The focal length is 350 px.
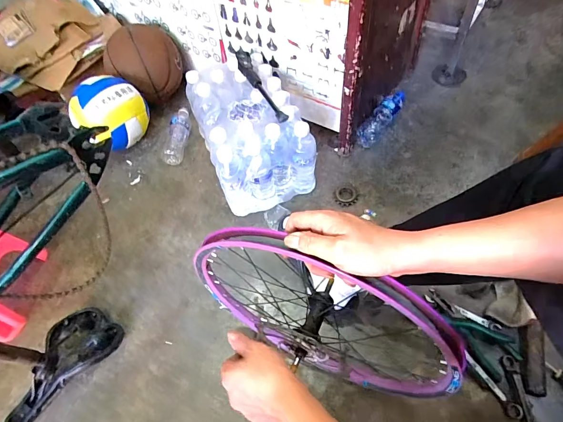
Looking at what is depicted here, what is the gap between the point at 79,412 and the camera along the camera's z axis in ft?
2.25

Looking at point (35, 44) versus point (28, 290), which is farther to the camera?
point (35, 44)

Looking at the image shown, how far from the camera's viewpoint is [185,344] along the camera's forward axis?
0.75 m

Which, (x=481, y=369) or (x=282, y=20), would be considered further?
(x=282, y=20)

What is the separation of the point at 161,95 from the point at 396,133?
747 mm

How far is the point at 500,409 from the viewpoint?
2.081ft

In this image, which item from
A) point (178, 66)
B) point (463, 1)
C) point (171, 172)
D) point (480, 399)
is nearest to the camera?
point (480, 399)

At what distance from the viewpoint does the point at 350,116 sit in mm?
877

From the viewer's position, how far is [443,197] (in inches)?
34.71

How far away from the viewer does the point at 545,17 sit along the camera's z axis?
123.7 centimetres

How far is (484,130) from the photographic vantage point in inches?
39.99

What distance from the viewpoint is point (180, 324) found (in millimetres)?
775

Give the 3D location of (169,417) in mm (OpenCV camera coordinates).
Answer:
(-215, 398, 671)

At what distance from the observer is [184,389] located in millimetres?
697

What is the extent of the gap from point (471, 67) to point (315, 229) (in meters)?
1.07

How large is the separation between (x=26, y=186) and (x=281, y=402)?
1.371 feet

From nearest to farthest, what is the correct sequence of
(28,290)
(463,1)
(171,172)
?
(28,290) < (171,172) < (463,1)

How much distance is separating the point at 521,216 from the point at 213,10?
0.93m

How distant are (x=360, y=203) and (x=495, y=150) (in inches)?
16.19

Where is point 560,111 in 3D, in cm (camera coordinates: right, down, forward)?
(81.3, -28.9, 101.9)

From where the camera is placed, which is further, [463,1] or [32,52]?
[463,1]

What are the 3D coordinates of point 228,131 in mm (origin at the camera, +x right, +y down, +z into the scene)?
(-121, -180, 793)

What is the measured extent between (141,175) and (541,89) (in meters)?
1.24
